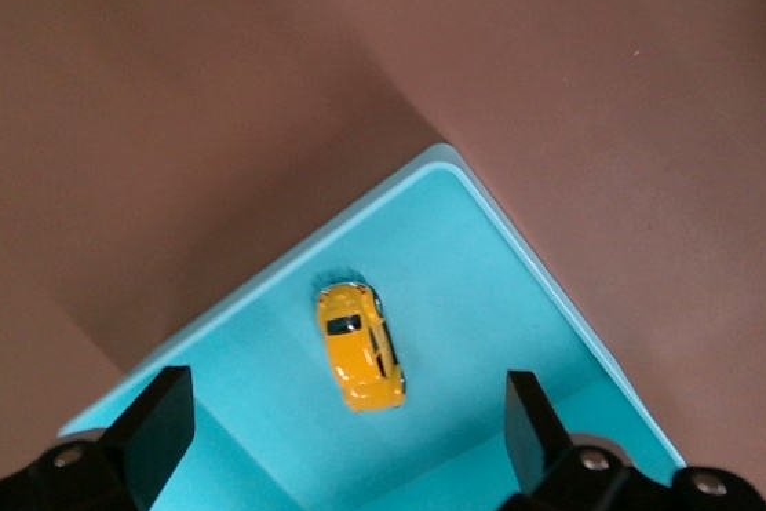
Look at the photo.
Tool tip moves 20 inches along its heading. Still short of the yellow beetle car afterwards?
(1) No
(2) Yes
1
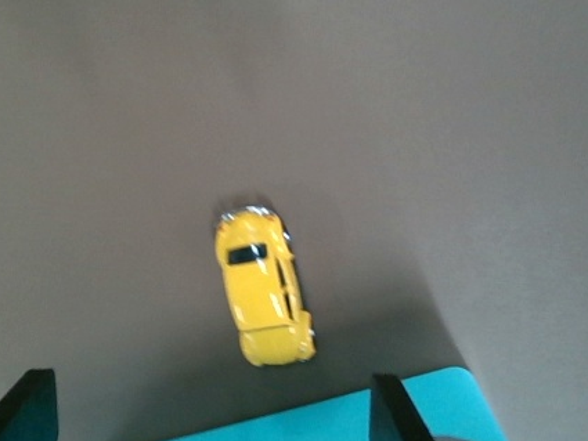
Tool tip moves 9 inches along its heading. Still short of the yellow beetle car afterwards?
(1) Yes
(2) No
2
